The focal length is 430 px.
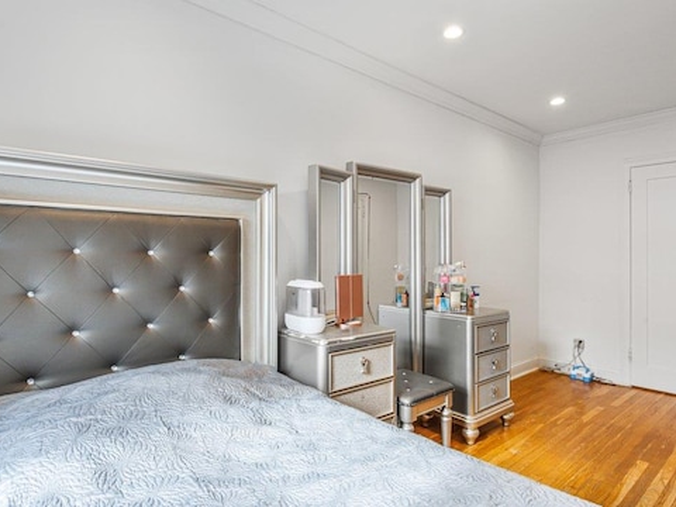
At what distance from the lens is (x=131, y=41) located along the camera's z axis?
6.17 ft

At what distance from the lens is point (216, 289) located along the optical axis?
1969mm

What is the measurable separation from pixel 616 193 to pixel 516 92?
1581 millimetres

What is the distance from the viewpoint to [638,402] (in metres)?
3.47

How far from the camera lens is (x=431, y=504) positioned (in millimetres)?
939

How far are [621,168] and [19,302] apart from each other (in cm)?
460

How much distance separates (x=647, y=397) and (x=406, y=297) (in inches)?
95.9

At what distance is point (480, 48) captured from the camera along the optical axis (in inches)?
104

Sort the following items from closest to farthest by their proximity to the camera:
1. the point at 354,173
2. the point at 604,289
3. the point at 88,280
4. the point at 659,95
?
the point at 88,280 → the point at 354,173 → the point at 659,95 → the point at 604,289

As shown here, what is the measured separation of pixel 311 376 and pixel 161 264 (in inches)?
33.0

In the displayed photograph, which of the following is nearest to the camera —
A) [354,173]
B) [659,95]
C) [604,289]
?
[354,173]

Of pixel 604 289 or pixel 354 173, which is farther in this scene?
pixel 604 289

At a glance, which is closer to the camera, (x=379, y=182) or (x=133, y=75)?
(x=133, y=75)

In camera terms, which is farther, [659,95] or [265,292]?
[659,95]

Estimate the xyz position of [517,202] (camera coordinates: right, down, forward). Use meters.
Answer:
(1.79, -0.51, 4.21)

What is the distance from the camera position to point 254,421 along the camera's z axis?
133 centimetres

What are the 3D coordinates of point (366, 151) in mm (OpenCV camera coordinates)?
(195, -678, 2854)

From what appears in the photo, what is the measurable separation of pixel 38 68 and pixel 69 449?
4.60 feet

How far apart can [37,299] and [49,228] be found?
248mm

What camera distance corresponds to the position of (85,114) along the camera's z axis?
5.79 feet

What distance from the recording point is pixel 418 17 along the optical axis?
231 cm

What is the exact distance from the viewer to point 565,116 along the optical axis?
12.7 ft

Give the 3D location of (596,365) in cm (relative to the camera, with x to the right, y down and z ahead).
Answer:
(252, 109, 411)
